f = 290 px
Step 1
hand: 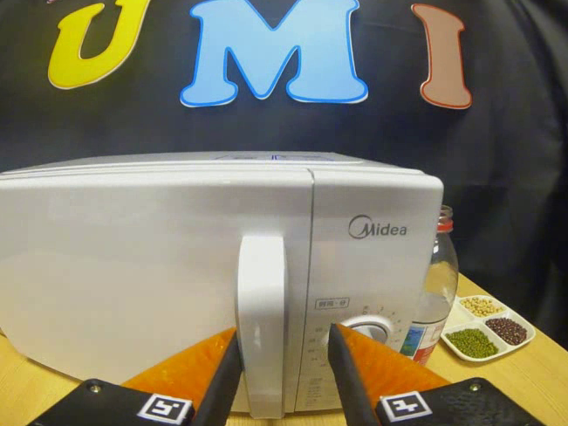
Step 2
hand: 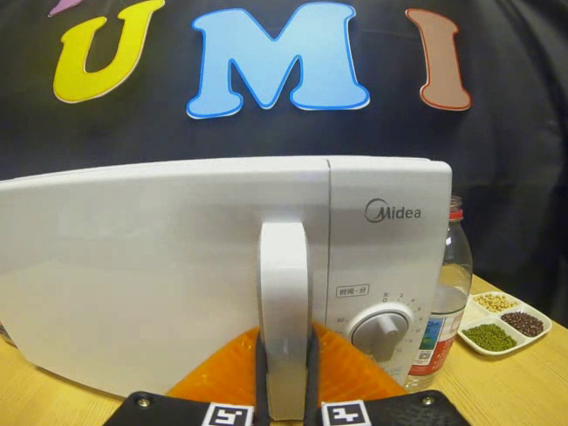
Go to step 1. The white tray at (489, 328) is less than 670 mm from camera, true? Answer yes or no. Yes.
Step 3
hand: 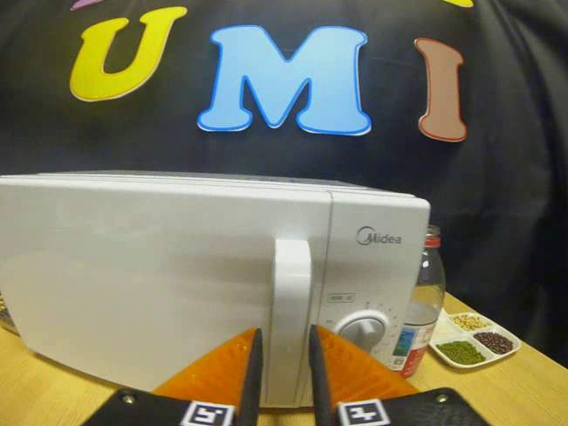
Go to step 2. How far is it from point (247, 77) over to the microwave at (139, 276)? Around 490 mm.
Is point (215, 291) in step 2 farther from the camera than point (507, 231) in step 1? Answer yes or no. No.
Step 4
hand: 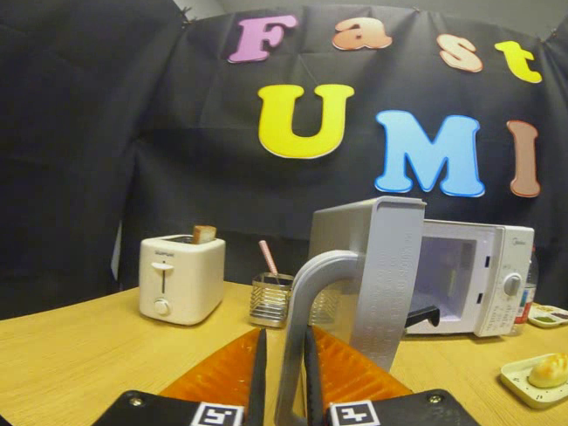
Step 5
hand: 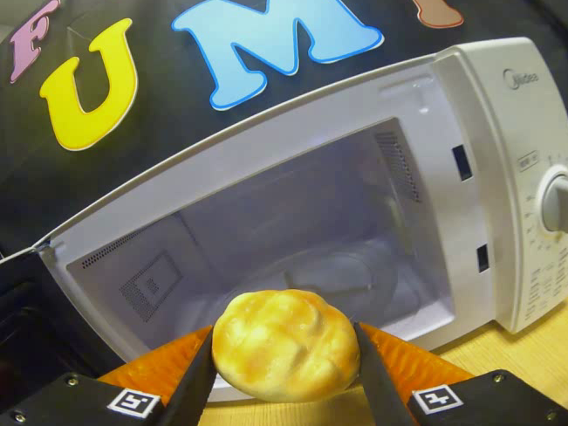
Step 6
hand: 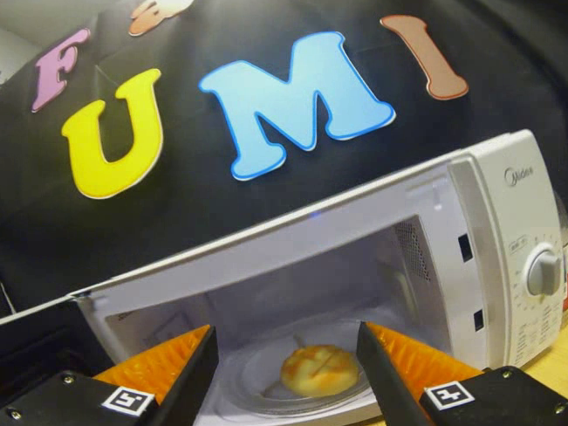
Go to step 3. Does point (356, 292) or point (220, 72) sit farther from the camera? Point (220, 72).
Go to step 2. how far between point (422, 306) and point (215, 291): Around 124 mm.
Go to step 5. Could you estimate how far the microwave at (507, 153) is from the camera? Around 118 mm.
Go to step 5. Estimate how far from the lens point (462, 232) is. Around 159 mm.
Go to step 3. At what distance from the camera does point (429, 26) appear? Around 526 mm.
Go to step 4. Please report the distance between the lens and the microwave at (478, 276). Around 413 mm.
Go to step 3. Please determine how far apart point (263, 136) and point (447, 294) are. Around 548 mm.
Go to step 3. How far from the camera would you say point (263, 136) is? Around 551 mm.
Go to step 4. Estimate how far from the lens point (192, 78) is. Around 961 mm.
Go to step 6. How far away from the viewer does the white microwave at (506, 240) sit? Around 153 mm.
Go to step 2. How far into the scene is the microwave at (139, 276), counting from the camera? Around 135 mm.
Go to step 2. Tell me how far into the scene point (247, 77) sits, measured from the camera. Around 489 mm.
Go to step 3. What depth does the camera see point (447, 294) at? Around 529 mm.
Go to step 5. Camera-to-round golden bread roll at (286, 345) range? Around 109 mm.
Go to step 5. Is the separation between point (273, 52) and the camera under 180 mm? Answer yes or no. No.
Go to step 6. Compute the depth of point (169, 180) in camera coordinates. Around 548 mm.
